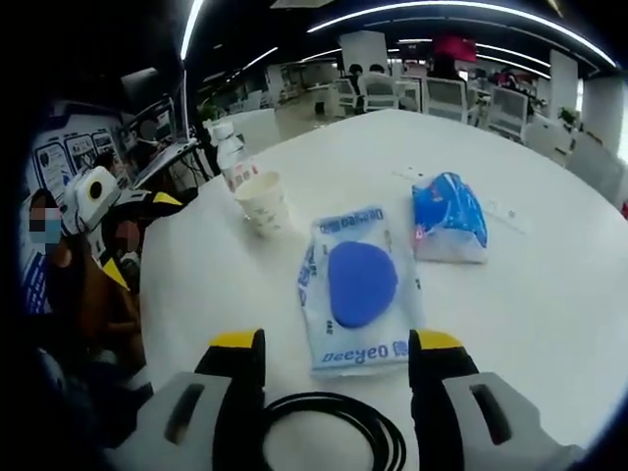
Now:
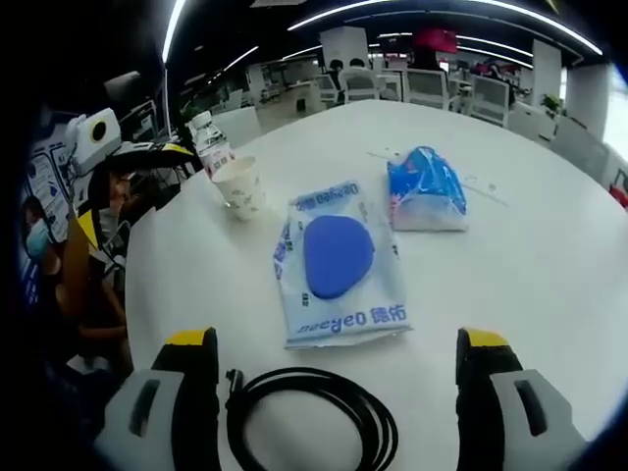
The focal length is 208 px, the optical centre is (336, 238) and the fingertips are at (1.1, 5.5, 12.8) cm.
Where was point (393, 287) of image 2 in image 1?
[415, 321]
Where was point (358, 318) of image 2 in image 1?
[381, 351]
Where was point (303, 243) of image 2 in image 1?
[328, 269]
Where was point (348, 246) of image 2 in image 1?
[372, 276]
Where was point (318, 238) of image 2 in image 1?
[343, 265]
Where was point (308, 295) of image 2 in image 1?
[332, 323]
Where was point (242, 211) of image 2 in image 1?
[265, 229]
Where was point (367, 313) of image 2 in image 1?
[389, 346]
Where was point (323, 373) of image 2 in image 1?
[343, 398]
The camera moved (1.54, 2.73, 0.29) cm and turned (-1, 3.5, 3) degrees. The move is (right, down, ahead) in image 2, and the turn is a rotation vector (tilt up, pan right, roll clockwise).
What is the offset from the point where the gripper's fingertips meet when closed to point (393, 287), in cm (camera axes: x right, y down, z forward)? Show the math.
In image 1: (415, 321)
Lens distortion: too large to triangulate
Depth ≈ 17.5 cm
Right of the camera ≈ 5.1 cm
Down from the camera ≈ 4.2 cm
Offset = (right, down, depth) - fingertips = (5.1, 4.2, 17.5) - (1.1, 5.5, 12.8) = (4.0, -1.3, 4.7) cm
Between the fingers? no
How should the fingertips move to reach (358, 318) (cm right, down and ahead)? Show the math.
In image 1: (381, 351)
Lens distortion: too large to triangulate
Depth ≈ 15.2 cm
Right of the camera ≈ 1.8 cm
Down from the camera ≈ 6.2 cm
Offset = (right, down, depth) - fingertips = (1.8, 6.2, 15.2) - (1.1, 5.5, 12.8) = (0.7, 0.7, 2.4) cm
Between the fingers? no
